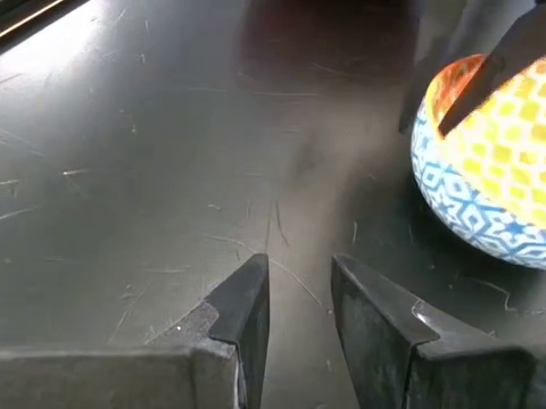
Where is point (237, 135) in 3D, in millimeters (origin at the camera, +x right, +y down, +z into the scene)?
(-25, -47, 252)

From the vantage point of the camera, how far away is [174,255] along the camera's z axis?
0.20 m

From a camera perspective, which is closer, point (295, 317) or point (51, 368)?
point (51, 368)

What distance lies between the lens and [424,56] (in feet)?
1.10

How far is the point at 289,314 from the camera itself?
18.2cm

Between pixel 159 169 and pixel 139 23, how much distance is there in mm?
180

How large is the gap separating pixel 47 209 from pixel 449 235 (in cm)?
23.5

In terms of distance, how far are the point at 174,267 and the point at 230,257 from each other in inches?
1.16

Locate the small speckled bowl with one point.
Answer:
(519, 170)

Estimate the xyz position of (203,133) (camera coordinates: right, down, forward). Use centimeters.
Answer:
(-4.8, -4.8, 25.1)

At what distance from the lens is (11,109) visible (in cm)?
25.1

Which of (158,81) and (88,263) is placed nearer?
(88,263)

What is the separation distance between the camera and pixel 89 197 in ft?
0.70

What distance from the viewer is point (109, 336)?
16.7 centimetres

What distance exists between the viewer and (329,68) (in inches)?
12.15

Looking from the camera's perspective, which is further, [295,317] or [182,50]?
[182,50]

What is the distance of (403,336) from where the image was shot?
6.0 centimetres

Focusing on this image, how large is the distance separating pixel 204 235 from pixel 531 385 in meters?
0.18
